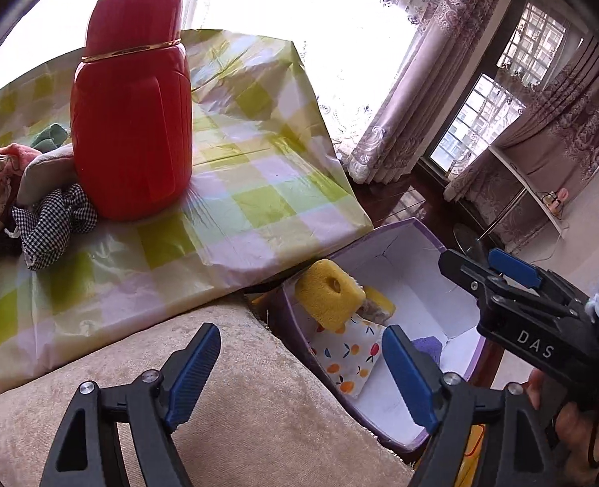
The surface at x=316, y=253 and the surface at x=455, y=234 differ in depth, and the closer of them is the surface at x=316, y=253.
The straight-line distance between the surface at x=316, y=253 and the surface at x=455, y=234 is 66 inches.
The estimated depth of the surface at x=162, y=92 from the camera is 6 inches.
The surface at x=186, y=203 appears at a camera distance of 10 inches.
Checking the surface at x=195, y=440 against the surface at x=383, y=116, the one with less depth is the surface at x=195, y=440.
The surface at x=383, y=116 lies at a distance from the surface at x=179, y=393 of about 51 inches.
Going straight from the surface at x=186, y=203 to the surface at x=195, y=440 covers 9 inches.
